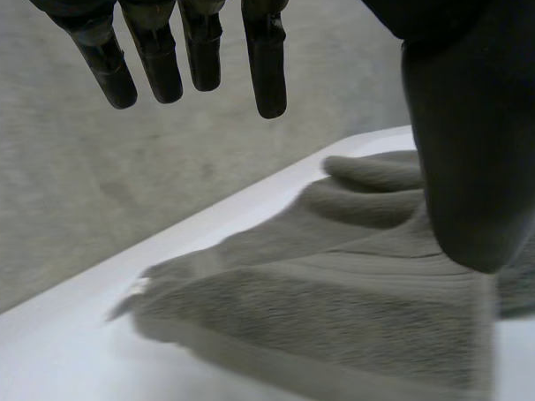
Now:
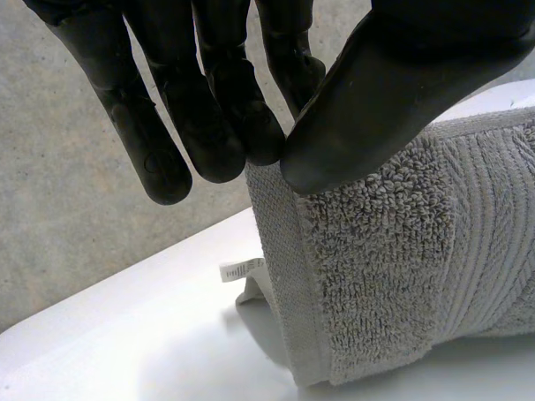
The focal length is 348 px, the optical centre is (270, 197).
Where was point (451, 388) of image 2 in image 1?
out of view
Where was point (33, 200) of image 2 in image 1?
out of view
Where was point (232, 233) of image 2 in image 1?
[23, 320]
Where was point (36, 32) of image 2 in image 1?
out of view
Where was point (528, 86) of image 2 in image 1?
[365, 138]
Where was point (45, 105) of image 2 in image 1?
out of view
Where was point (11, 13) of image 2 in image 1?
out of view
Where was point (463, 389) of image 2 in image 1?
out of view
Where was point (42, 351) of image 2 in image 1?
out of view
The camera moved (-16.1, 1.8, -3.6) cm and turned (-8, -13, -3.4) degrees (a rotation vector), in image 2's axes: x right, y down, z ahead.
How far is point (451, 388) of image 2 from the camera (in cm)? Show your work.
Same point in image 1: out of view, so can't triangulate
Depth by eye ≈ 21.1 cm
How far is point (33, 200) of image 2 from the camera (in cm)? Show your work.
Same point in image 1: out of view, so can't triangulate
Depth by eye ≈ 51.8 cm
